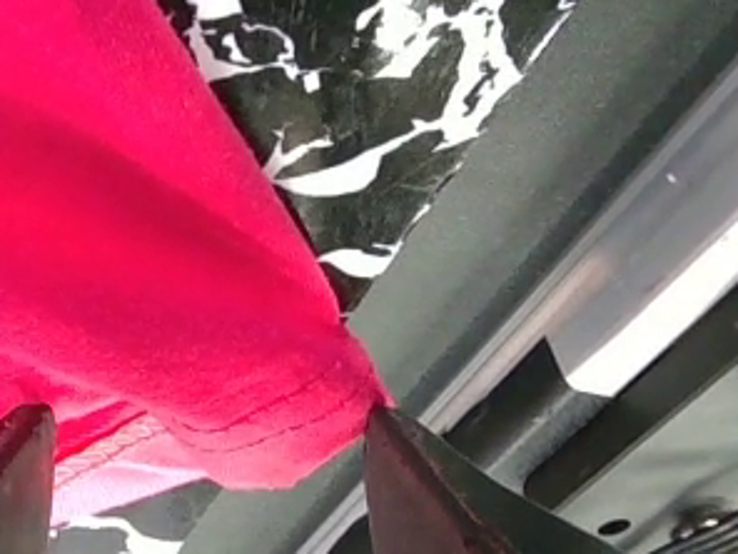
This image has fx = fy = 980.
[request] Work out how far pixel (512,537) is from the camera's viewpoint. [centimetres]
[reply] 9.6cm
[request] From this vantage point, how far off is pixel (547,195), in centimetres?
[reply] 16.3cm
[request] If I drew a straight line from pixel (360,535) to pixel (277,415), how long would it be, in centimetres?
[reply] 7.8cm
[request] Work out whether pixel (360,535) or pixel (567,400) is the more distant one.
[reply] pixel (360,535)
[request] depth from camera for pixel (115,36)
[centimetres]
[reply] 10.3cm
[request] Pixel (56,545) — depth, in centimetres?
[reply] 18.0cm
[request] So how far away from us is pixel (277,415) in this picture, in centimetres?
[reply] 14.5cm
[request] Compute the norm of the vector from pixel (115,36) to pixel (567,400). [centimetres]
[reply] 10.3cm
